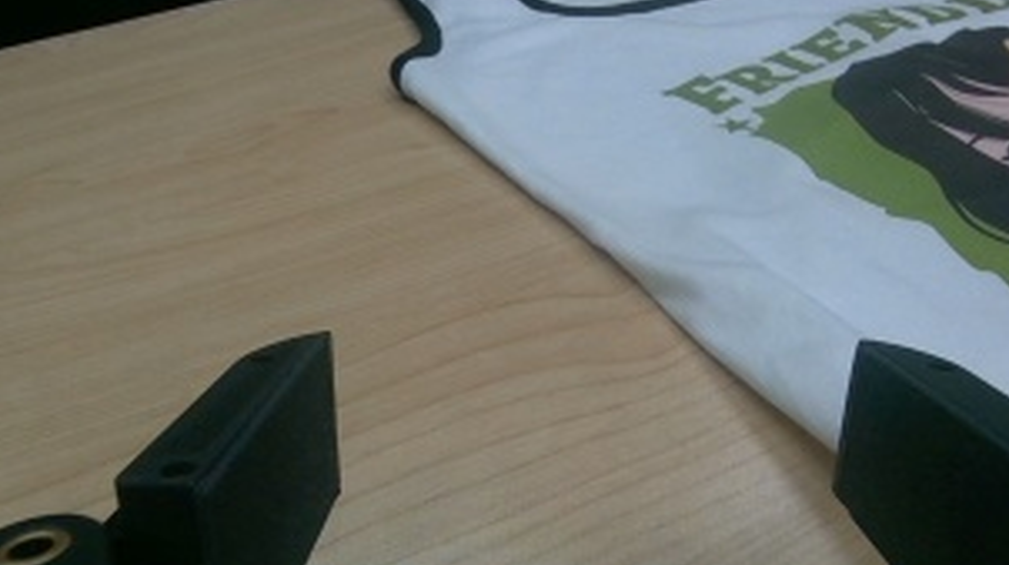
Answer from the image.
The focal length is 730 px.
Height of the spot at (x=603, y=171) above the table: 0.0 inches
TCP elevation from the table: 1.7 inches
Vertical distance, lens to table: 4.9 inches
